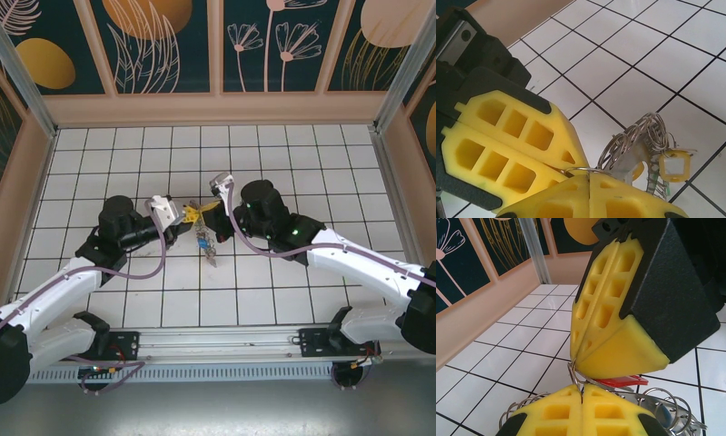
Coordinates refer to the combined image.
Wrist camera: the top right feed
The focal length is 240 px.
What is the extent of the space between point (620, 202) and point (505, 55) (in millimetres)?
114

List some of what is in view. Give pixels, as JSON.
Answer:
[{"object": "keys", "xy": [645, 150]}]

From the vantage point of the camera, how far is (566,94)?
451 mm

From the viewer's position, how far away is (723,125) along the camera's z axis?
12.91 inches

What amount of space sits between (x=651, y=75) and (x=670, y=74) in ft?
0.099

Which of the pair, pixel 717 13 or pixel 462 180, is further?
pixel 717 13

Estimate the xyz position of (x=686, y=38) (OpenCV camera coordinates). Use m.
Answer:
(0.198, -0.131, 0.437)

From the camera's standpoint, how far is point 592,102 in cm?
42.1

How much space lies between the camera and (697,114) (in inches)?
13.73

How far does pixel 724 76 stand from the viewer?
37.0cm

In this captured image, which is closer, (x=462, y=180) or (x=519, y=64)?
(x=462, y=180)

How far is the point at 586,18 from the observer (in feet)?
1.881

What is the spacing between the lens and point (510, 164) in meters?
0.099

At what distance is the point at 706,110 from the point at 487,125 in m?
0.334

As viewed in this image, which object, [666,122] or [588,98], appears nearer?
[666,122]

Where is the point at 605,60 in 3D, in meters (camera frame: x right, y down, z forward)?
(0.049, -0.095, 0.470)

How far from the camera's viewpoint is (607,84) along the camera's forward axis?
1.428 feet

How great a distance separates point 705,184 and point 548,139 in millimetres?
263
